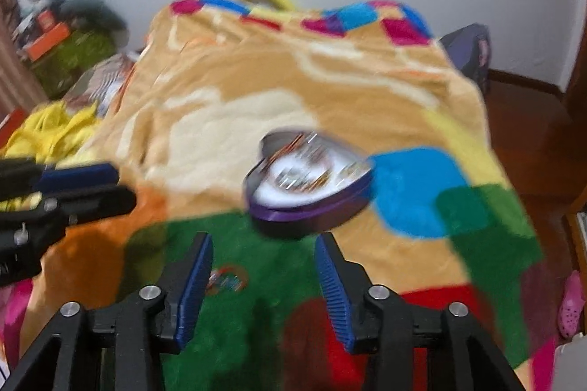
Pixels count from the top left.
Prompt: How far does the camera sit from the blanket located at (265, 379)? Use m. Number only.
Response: 0.128

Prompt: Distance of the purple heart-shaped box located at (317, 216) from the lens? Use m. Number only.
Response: 0.181

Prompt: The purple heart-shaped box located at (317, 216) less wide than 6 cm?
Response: no

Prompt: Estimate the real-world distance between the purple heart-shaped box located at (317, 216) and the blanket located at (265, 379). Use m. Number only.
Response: 0.112

